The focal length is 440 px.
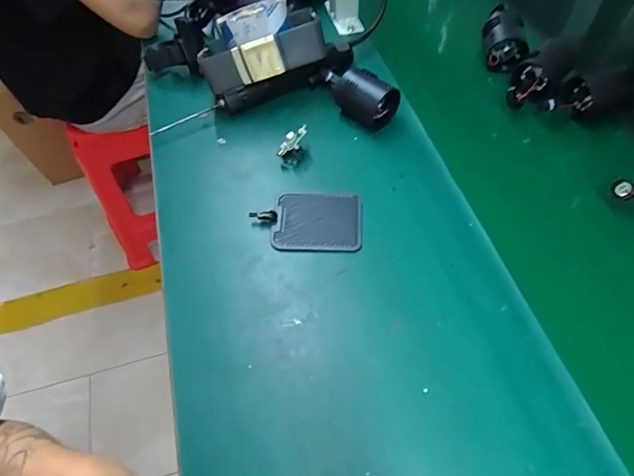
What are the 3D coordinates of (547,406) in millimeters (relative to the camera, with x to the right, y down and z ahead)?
(197, 144, 376)

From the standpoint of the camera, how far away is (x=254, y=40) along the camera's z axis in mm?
539

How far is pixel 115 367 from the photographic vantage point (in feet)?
3.957

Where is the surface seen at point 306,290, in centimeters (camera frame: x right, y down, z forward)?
(-1.0, 5.3, 45.0)

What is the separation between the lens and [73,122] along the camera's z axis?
3.238ft

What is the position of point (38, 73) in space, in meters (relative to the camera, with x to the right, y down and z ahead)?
(-0.516, -0.304, 0.814)

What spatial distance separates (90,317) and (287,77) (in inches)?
41.73

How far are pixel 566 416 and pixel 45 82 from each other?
3.205ft

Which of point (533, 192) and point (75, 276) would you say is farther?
point (75, 276)

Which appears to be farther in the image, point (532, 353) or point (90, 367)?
point (90, 367)

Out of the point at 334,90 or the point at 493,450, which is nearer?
the point at 493,450

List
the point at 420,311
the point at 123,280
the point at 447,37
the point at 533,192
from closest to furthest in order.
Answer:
1. the point at 420,311
2. the point at 533,192
3. the point at 447,37
4. the point at 123,280

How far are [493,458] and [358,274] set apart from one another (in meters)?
0.201

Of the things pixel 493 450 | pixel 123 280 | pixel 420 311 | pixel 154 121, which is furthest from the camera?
pixel 123 280

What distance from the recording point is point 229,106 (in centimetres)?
59.1

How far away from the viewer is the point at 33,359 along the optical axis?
121.6 centimetres

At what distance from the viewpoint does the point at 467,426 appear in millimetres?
379

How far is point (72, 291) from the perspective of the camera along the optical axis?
4.412ft

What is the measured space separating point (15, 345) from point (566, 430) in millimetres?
1377

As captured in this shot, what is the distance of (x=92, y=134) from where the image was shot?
3.330 ft

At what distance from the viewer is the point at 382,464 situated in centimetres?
37.5

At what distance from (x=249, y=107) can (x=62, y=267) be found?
46.76 inches

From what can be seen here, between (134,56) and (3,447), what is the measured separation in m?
0.711
